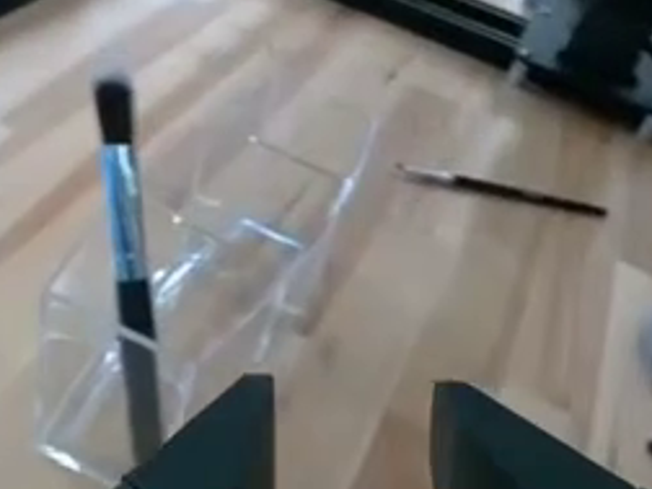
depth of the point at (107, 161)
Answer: About 27.5 centimetres.
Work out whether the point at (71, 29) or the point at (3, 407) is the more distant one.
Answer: The point at (71, 29), I'd say.
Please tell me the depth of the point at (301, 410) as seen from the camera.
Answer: 34.2 centimetres, roughly.
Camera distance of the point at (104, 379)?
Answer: That's 32.8 centimetres.
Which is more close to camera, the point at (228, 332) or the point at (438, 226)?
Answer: The point at (228, 332) is nearer the lens.
